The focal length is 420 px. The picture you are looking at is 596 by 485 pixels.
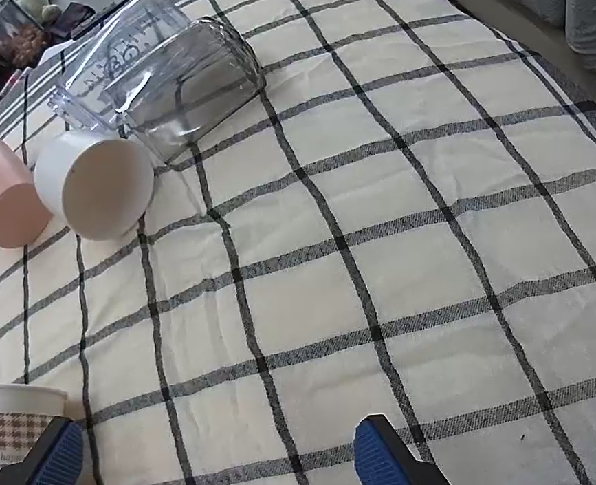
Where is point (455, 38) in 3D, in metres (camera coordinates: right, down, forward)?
(0.118, -0.148, 0.266)

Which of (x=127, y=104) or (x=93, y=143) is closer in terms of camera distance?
(x=93, y=143)

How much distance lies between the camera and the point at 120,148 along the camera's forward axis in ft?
0.793

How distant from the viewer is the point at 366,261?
0.217m

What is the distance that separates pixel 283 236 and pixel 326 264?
0.031 metres

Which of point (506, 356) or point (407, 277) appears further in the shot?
point (407, 277)

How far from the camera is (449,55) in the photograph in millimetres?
261

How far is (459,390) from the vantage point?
6.92 inches

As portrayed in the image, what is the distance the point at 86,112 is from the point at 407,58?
0.225 meters

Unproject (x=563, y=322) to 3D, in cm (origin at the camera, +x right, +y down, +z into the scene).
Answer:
(13.0, 3.1, 17.3)

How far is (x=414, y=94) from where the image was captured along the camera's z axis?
254mm

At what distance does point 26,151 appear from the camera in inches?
14.40

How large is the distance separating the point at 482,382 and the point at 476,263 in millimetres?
57

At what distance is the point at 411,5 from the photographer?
0.292m

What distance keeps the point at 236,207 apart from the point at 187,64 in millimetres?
102

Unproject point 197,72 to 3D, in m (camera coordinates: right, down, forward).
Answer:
(-0.061, -0.114, 0.259)

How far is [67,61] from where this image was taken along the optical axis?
0.418 metres

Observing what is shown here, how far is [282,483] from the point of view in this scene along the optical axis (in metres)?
0.177

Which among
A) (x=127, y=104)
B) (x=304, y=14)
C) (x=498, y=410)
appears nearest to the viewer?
(x=498, y=410)

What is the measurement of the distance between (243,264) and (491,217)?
0.455ft

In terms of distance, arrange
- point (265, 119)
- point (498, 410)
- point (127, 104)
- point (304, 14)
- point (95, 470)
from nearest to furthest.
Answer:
point (498, 410) → point (95, 470) → point (127, 104) → point (265, 119) → point (304, 14)

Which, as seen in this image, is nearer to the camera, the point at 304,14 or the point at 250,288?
the point at 250,288

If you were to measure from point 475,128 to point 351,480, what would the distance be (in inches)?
7.95
